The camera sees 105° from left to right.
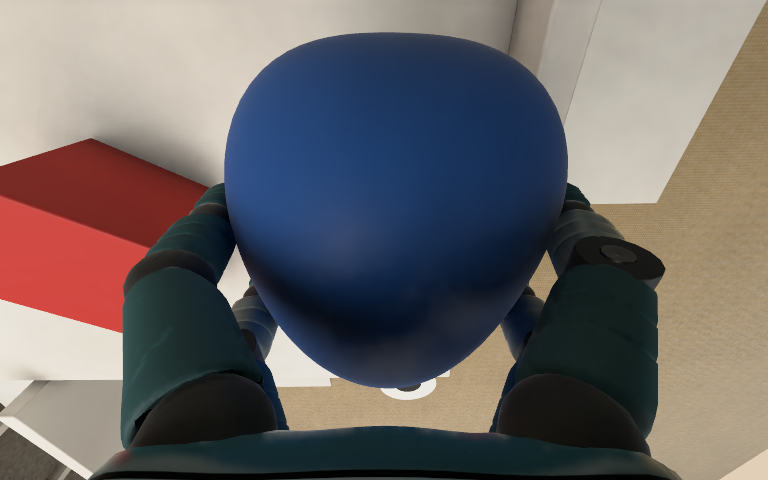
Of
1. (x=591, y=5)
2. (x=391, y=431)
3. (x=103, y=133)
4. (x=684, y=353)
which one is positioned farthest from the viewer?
(x=684, y=353)

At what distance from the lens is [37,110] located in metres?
0.225

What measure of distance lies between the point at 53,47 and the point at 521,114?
310mm

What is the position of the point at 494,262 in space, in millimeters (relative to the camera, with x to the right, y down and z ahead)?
(25, 5, 67)

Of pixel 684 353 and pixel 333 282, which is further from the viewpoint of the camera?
pixel 684 353

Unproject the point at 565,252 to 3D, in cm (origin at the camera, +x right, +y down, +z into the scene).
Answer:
(4.9, 0.3, 7.9)

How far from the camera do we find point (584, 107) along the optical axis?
1.333ft

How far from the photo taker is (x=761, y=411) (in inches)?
58.03

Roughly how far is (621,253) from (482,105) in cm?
4.8

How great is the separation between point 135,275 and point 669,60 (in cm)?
57.3

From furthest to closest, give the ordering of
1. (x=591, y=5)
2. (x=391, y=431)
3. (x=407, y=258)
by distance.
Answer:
1. (x=591, y=5)
2. (x=407, y=258)
3. (x=391, y=431)

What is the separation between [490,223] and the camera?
65 mm

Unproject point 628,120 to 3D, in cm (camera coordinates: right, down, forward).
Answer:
(34.5, -16.9, 41.5)

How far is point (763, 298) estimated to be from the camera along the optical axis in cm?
104.7

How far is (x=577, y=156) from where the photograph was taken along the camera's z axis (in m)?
0.444

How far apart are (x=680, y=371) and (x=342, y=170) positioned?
188.7 centimetres

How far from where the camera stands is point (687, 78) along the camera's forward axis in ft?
1.269

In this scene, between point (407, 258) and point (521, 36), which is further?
point (521, 36)

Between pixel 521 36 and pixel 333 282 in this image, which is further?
pixel 521 36

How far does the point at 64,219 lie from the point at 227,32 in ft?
0.507

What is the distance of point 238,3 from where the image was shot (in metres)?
0.190

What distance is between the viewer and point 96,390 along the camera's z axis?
0.492 meters

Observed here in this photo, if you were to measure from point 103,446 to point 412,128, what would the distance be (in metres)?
0.755
